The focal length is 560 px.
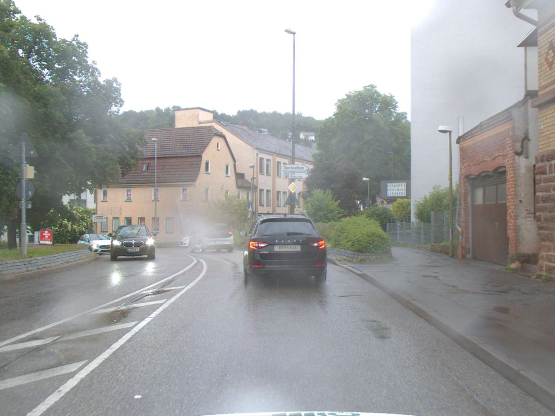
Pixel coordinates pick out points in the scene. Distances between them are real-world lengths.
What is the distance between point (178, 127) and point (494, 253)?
62.3m

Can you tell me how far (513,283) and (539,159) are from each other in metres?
2.74

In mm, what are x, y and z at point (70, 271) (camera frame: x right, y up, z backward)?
(-6026, -1776, -16433)

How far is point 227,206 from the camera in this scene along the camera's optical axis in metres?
58.3

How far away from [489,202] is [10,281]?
12598 millimetres

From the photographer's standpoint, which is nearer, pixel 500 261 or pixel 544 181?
pixel 544 181

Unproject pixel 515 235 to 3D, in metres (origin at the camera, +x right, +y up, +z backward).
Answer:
(5.77, -0.64, -13.50)

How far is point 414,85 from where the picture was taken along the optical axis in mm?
29175

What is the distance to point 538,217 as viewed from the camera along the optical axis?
1196cm

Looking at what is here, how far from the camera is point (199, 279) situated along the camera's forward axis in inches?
520

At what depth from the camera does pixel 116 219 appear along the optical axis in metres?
62.5

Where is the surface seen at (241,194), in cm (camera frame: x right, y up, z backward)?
(-412, 151, -6480)

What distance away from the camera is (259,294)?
1042 centimetres

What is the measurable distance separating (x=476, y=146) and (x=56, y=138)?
24980 mm

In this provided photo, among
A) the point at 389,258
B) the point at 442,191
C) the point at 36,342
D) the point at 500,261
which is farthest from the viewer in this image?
the point at 442,191

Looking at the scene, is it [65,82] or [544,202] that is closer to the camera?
[544,202]

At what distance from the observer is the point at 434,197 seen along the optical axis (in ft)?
79.1

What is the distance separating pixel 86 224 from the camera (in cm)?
7169

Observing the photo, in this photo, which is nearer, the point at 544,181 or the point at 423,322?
the point at 423,322

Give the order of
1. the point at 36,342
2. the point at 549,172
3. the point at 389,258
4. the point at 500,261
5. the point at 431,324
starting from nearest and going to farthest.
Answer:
the point at 36,342 < the point at 431,324 < the point at 549,172 < the point at 500,261 < the point at 389,258

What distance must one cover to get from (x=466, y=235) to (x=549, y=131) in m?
5.82

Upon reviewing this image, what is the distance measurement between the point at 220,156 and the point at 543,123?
50414 mm

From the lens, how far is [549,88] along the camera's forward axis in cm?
1149
